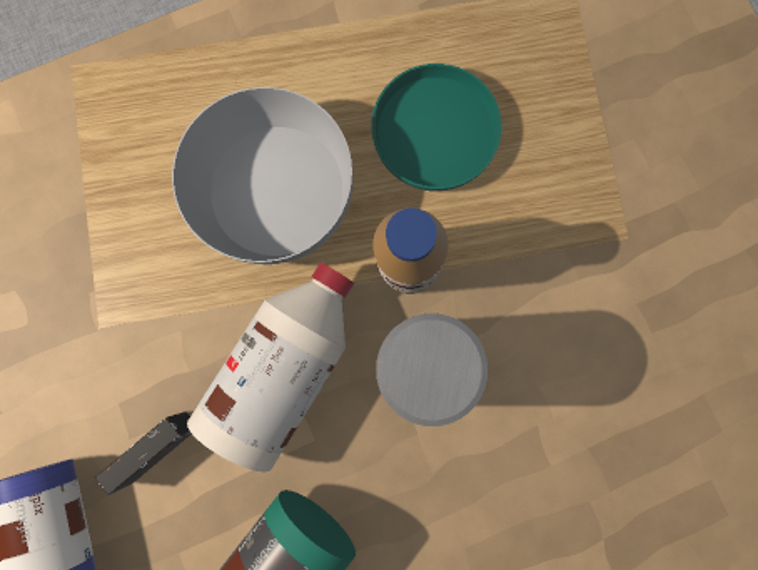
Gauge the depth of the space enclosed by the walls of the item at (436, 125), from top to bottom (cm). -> approximately 1.6 cm
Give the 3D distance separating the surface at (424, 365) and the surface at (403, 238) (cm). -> approximately 7.5 cm
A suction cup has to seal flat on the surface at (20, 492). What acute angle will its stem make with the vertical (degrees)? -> approximately 20 degrees
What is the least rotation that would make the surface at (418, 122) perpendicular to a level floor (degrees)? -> approximately 90 degrees
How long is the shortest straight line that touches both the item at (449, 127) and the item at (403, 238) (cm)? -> approximately 3.4 cm
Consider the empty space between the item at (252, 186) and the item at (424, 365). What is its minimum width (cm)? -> approximately 8.4 cm
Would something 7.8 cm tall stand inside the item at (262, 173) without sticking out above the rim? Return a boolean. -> false
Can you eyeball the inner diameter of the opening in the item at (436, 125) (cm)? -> approximately 10.0 cm
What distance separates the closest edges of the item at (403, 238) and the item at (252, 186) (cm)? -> approximately 3.3 cm
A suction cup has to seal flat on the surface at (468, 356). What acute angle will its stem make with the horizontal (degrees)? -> approximately 89 degrees
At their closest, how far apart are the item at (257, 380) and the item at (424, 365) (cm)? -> approximately 2.8 cm
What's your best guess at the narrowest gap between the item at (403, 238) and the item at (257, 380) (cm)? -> approximately 2.1 cm
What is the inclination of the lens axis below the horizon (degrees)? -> approximately 84 degrees
